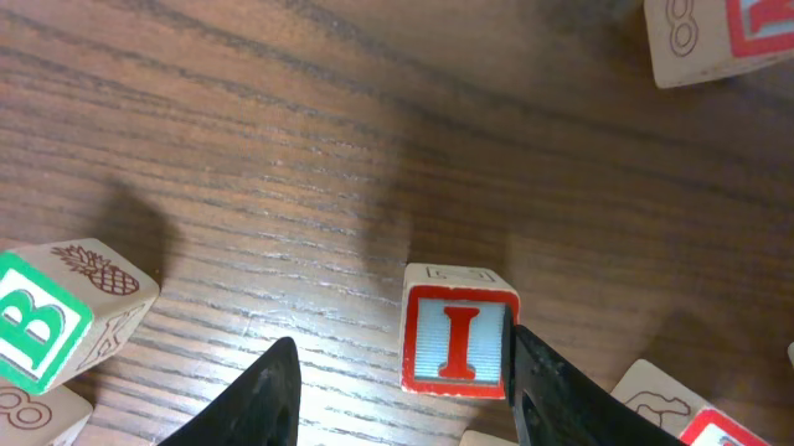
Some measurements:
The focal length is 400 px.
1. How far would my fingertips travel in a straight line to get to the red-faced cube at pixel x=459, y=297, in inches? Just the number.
1.0
